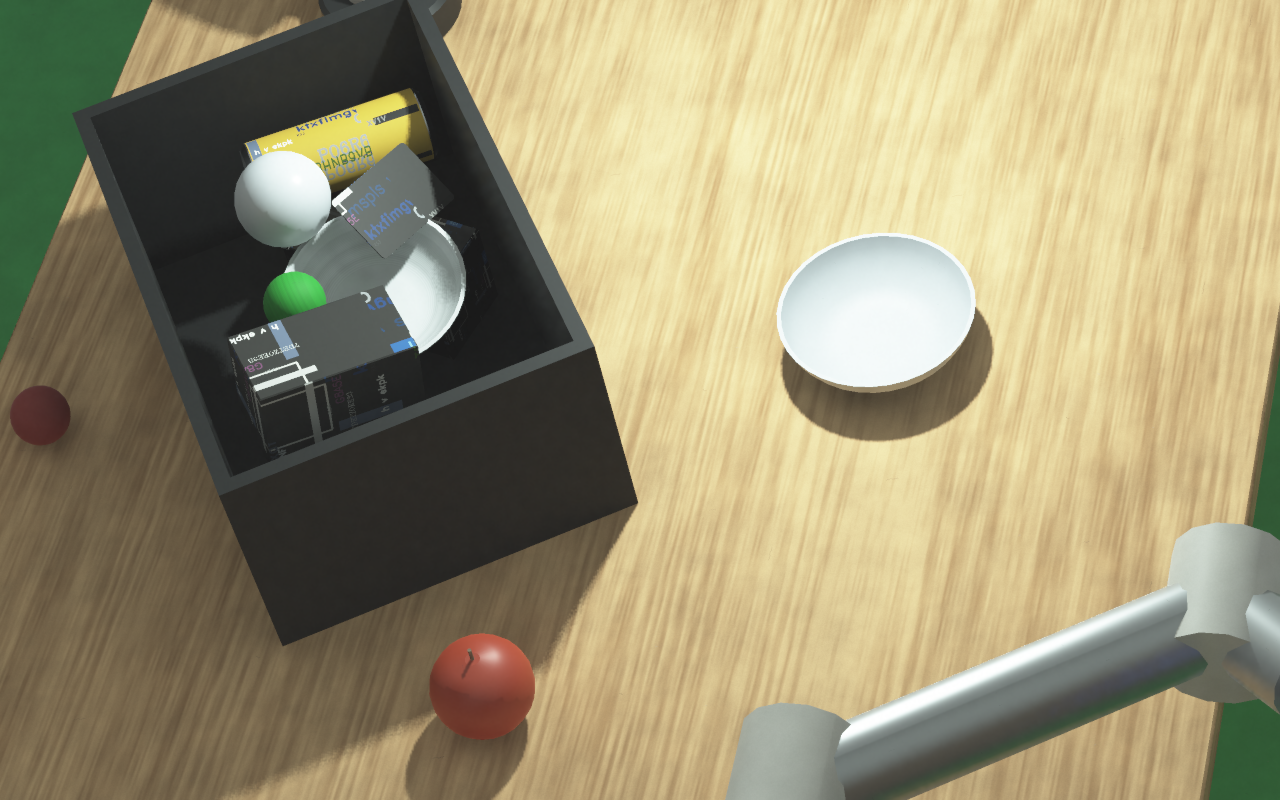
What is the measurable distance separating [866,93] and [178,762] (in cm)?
71.8

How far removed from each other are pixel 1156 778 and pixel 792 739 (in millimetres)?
419

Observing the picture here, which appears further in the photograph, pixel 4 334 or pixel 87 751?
pixel 4 334

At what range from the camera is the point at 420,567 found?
249.6 centimetres

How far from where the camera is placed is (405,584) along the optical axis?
2.503 m

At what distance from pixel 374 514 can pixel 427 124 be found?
0.328 m

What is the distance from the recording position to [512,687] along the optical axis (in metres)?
2.389

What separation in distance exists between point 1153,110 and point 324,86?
59.7 cm

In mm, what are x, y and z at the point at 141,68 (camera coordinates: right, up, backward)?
(-387, 257, -2877)

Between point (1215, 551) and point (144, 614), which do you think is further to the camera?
point (144, 614)

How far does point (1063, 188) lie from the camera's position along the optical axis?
8.667ft

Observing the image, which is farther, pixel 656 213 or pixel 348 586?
pixel 656 213

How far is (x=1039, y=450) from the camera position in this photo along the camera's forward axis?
2.500m

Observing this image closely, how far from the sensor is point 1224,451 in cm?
247.4

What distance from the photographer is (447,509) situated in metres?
2.463

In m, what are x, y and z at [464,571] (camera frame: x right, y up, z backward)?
(-0.119, -0.116, -2.516)

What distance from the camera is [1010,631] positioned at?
94.98 inches
